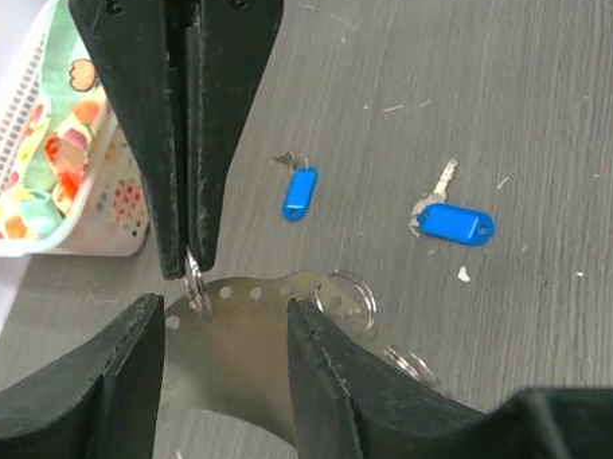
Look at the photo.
1. The basket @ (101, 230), relative to the gripper: left side or right side?
Left.
2. Depth to the basket, please.
Approx. 20.0 in.
